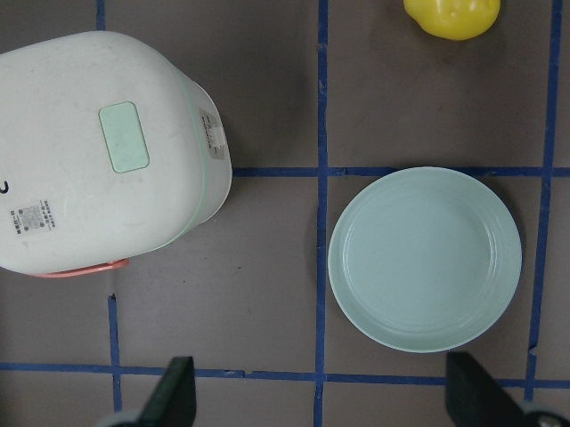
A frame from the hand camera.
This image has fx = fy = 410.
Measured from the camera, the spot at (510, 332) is 47 cm away.
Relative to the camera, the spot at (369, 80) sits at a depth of 44 cm.
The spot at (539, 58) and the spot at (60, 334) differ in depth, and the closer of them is the spot at (539, 58).
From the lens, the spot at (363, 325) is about 46 cm away.
